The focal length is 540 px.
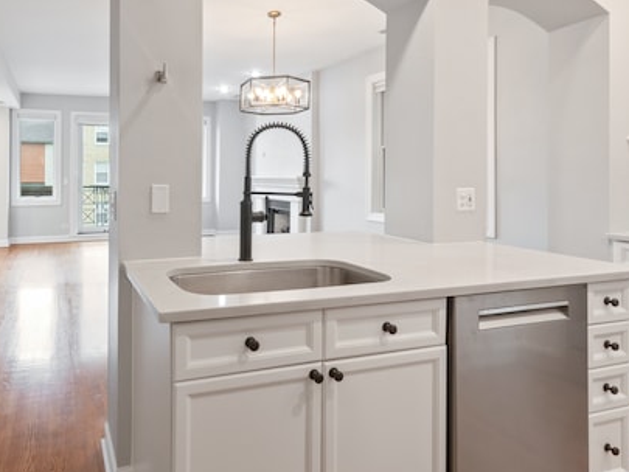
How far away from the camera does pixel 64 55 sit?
618cm

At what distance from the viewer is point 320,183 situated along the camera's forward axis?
727 centimetres

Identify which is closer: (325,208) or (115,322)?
(115,322)

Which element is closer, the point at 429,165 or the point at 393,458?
the point at 393,458

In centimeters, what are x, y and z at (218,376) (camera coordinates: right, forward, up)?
(-25, 138, -36)

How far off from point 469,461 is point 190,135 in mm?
1507

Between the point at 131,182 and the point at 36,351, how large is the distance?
2356mm

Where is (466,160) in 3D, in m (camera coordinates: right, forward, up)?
(0.74, 2.75, 0.38)

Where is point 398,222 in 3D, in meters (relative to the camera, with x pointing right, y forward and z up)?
(0.43, 2.91, 0.07)

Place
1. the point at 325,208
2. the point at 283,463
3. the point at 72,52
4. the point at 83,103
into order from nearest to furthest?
the point at 283,463 → the point at 72,52 → the point at 325,208 → the point at 83,103

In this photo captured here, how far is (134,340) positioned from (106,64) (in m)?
5.98

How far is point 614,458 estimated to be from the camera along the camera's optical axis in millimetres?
2124

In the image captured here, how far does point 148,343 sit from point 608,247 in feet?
9.14

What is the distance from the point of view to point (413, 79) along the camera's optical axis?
2.76 m

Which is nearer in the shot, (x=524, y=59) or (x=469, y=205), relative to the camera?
(x=469, y=205)

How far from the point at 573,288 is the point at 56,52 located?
614 cm

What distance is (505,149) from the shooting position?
4.25 metres

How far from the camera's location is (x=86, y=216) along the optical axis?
985 cm

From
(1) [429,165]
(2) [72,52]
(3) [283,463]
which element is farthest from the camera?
(2) [72,52]

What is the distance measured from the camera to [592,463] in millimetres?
2064

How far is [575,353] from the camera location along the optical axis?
198 centimetres

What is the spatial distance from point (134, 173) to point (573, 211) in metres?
2.73

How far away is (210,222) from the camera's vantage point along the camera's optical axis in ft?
34.0
